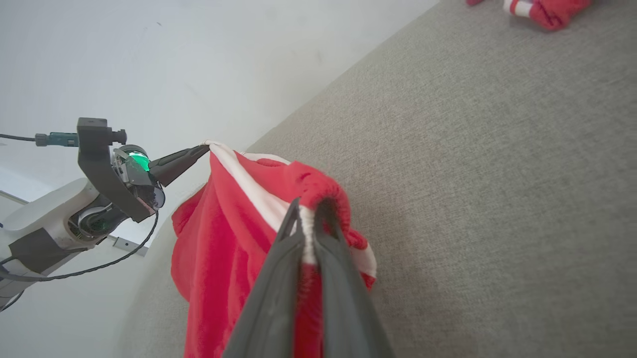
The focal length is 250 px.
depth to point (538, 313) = 8.4 centimetres
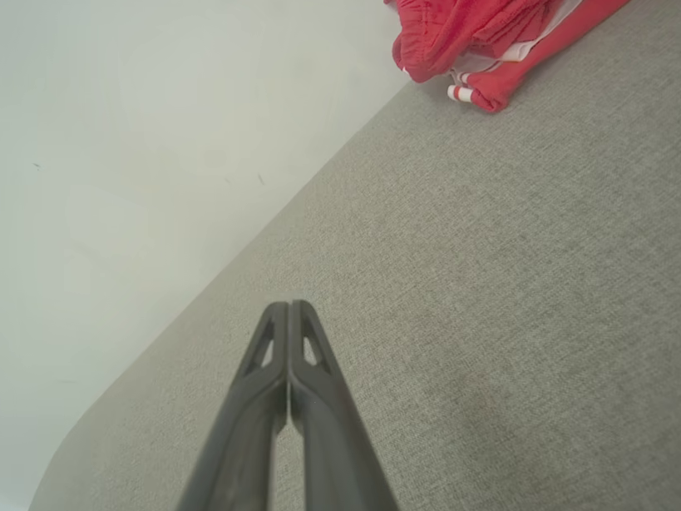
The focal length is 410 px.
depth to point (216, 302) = 43.7 centimetres
